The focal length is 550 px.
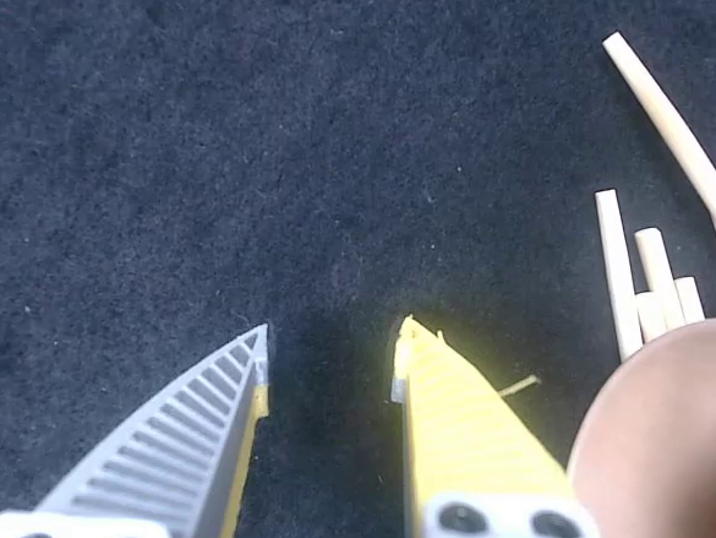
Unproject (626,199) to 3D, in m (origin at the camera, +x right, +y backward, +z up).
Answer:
(0.071, -0.148, 0.018)

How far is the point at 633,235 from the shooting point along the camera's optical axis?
0.15m

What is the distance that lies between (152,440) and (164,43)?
97mm

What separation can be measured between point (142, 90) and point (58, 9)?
28 mm

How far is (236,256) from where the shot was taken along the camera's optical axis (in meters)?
0.14

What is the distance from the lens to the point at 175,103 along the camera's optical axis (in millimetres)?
137

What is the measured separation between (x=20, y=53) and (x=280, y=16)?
0.06m

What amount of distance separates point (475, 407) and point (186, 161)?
9.1cm

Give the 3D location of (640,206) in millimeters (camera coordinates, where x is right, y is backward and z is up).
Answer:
(75, -149, 16)

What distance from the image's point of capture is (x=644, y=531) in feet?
0.47

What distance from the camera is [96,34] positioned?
135 millimetres

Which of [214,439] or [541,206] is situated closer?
[214,439]

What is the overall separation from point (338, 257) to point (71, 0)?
0.297 ft

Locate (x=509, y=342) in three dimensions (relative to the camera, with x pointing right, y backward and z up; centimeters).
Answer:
(4.0, -14.8, -2.0)

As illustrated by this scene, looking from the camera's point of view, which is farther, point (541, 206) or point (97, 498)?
point (541, 206)

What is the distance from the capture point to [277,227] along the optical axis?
14.1 cm

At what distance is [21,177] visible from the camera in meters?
0.13

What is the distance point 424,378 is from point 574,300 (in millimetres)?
61

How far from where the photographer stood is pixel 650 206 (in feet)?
0.49

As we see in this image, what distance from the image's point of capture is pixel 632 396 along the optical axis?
14.0 centimetres
